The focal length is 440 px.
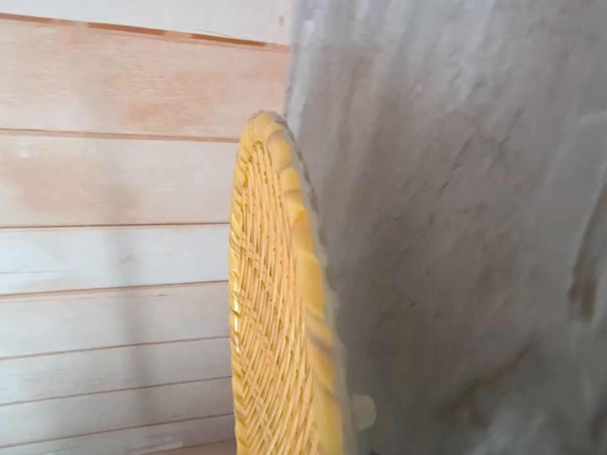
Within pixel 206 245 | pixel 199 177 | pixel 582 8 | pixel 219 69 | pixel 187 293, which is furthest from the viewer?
pixel 187 293

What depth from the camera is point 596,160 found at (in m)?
0.07

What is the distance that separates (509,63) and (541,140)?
0.02m

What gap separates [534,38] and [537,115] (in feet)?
0.04

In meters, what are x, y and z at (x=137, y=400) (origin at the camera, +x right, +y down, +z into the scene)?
(-0.179, 0.179, 0.496)

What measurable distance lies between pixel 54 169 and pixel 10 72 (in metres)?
0.06

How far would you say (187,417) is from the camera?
21.10 inches

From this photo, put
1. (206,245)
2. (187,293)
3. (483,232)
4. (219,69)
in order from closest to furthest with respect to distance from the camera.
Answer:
(483,232)
(219,69)
(206,245)
(187,293)

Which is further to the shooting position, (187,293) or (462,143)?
(187,293)

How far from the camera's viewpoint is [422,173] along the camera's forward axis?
4.82 inches

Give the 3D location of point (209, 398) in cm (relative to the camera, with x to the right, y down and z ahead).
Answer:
(-10.7, 18.7, 51.8)

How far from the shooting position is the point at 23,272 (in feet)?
1.18

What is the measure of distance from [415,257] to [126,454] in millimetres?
562

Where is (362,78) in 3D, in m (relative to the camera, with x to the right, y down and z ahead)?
(0.022, -0.051, 0.159)

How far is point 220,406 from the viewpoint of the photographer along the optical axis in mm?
535

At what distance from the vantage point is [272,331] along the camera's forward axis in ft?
0.52

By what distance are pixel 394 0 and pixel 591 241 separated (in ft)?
0.31

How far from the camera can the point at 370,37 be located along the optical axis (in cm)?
15.0

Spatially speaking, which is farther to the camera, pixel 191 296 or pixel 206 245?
pixel 191 296

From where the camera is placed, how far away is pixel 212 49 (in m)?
0.28

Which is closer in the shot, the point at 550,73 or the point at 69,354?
the point at 550,73

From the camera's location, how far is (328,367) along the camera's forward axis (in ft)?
0.25
